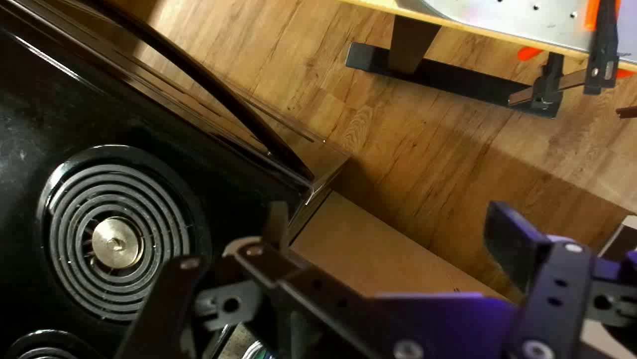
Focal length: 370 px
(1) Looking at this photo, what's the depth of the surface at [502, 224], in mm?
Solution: 146 millimeters
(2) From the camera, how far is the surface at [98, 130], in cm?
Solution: 42.9 centimeters
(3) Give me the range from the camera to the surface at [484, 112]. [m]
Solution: 1.214 meters
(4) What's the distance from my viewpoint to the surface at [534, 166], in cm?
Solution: 121.0 centimeters
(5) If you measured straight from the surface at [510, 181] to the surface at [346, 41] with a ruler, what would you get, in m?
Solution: 0.733 meters
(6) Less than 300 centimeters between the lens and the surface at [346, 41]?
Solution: yes
